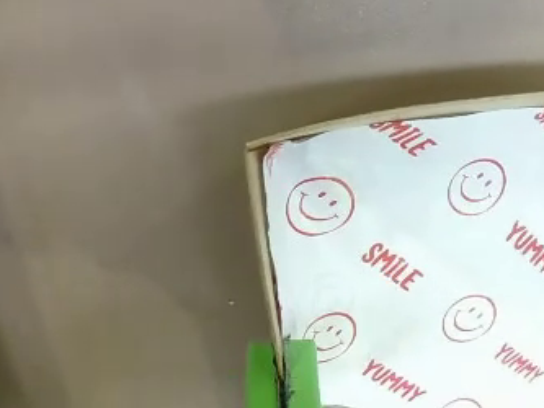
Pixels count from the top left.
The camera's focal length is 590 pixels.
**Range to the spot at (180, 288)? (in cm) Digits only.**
16.6

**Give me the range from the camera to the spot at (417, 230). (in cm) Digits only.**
15.8

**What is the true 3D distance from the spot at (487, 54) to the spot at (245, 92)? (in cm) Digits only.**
6.5

